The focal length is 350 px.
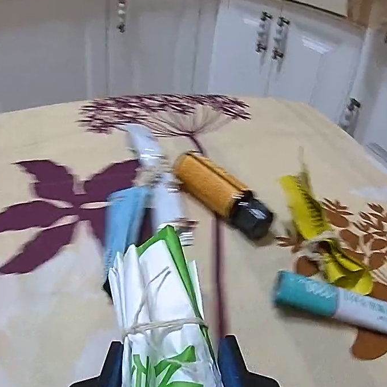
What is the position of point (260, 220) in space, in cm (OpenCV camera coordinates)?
(3.7, 1.4, 19.1)

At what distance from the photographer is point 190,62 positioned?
112.7 cm

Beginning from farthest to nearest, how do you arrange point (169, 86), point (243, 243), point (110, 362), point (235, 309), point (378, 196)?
point (169, 86)
point (378, 196)
point (243, 243)
point (235, 309)
point (110, 362)

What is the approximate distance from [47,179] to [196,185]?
0.336ft

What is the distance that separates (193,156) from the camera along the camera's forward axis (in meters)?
0.222

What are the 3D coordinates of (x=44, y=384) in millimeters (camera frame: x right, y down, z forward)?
(-60, 75, 116)

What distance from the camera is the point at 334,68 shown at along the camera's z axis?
69.0 cm

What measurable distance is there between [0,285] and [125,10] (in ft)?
3.202

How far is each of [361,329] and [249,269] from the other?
0.068 m

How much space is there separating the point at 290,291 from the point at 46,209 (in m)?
0.148

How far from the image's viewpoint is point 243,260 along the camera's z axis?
0.184 m

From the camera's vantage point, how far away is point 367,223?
0.223 metres

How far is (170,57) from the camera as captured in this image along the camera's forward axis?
1.085 metres

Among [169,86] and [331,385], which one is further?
[169,86]

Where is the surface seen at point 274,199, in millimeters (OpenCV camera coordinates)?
(54, 3, 232)

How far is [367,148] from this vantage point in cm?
65.9

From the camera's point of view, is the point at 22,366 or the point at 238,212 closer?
the point at 22,366

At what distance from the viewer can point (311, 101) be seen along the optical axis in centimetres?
77.8

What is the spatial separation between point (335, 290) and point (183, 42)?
1063mm

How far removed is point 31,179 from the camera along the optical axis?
0.226m

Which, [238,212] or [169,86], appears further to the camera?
[169,86]

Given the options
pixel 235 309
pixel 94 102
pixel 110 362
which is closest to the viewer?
pixel 110 362

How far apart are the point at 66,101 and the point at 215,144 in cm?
87.7
